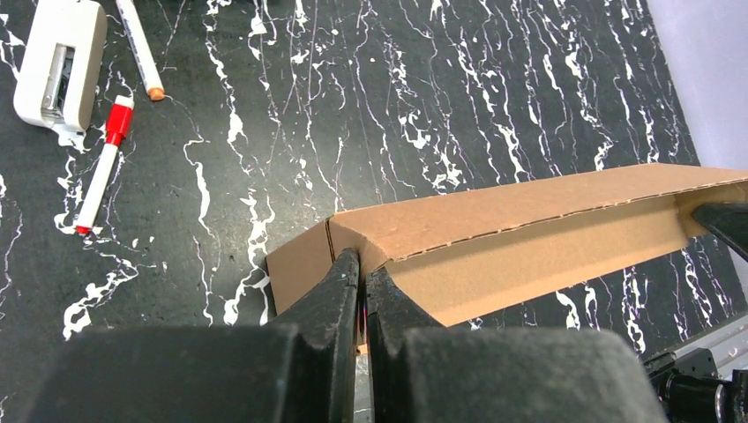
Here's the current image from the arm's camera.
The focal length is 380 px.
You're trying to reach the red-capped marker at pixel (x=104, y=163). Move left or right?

To grasp the red-capped marker at pixel (x=104, y=163), the jaws have to slide left.

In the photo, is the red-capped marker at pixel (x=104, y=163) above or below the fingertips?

In the photo, the red-capped marker at pixel (x=104, y=163) is above the fingertips.

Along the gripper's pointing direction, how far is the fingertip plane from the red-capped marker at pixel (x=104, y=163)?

Counting only the direction the gripper points, the red-capped marker at pixel (x=104, y=163) is ahead of the jaw tips by 0.13 m.

